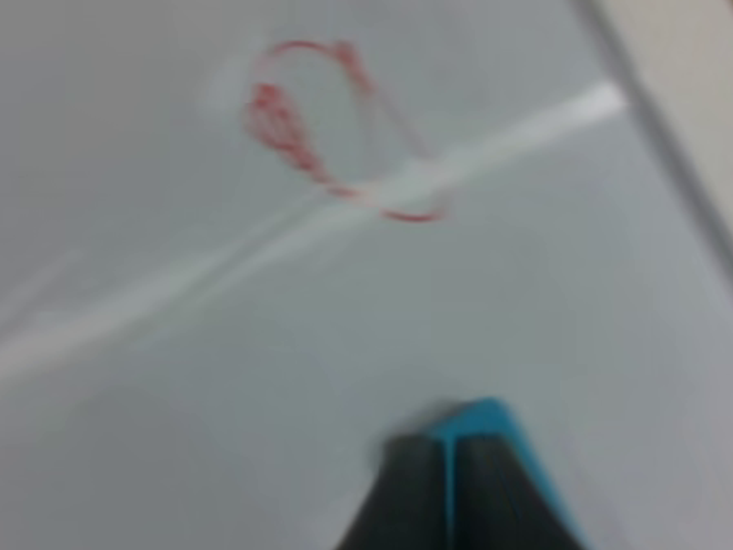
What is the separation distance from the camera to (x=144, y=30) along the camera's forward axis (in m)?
0.385

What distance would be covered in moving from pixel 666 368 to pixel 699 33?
0.160m

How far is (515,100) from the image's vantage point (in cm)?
42.7

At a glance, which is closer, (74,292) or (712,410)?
(74,292)

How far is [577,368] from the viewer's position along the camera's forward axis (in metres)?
0.411

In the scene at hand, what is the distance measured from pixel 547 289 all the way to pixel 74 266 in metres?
0.189

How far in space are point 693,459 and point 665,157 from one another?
13.3cm

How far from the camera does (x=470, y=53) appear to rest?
42.4cm

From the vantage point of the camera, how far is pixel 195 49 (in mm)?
389

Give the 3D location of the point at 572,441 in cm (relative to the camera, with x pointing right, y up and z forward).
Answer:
(8.4, -6.8, 40.3)

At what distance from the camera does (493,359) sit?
1.311 feet

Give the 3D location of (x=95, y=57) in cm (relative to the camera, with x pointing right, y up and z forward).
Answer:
(-10.2, 8.2, 37.7)

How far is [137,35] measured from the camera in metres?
0.384

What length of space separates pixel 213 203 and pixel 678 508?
0.227 m

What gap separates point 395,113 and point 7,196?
154 mm

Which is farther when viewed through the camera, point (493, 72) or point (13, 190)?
point (493, 72)

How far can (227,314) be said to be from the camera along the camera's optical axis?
372mm

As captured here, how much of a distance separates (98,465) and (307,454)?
0.074m

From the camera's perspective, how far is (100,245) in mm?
364

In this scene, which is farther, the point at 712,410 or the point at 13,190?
the point at 712,410

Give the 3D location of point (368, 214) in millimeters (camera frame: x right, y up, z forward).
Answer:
(1, 24, 396)
